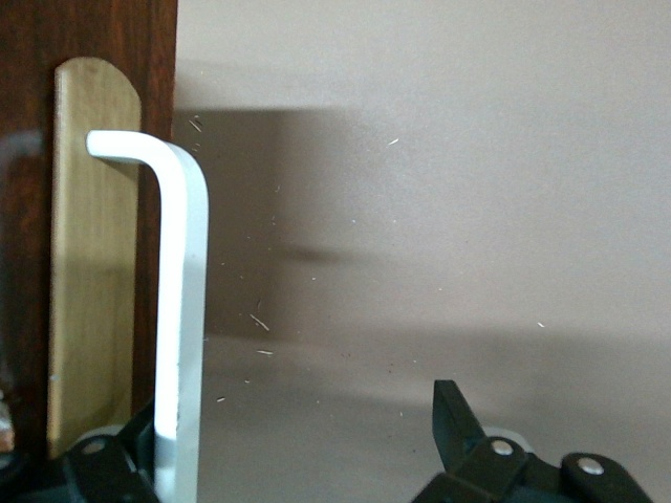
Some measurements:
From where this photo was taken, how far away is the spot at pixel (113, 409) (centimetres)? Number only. 12.5
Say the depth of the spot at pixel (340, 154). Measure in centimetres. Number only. 26.0
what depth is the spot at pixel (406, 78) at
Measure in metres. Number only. 0.249
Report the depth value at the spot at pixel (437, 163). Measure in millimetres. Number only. 248
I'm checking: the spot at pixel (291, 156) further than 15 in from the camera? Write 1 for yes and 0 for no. 0
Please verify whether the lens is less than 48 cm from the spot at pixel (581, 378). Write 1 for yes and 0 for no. 1
